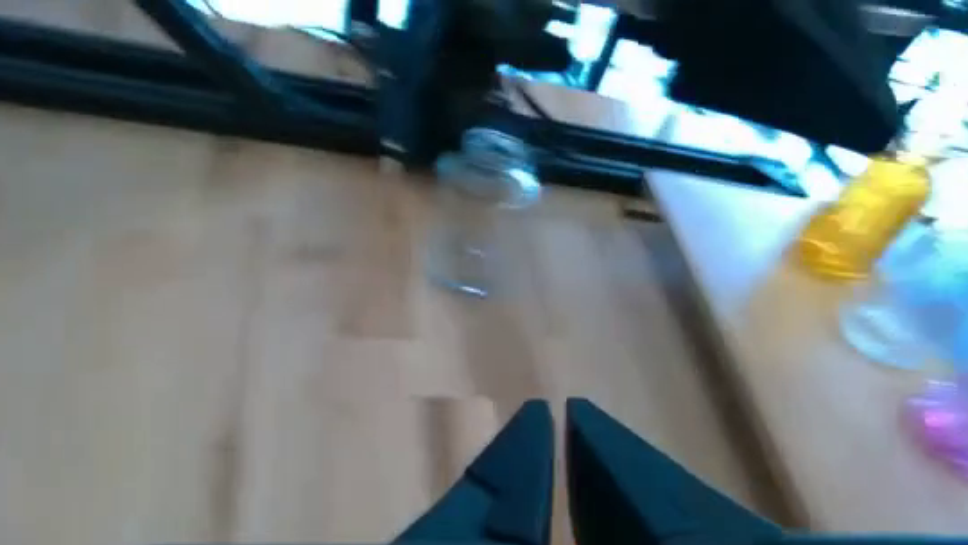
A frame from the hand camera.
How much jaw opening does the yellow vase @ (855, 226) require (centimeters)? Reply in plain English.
To fit around the yellow vase @ (855, 226), the fingers should spread 4.8 cm.

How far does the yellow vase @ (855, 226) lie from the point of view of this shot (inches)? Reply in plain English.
The yellow vase @ (855, 226) lies at roughly 17.0 in from the camera.

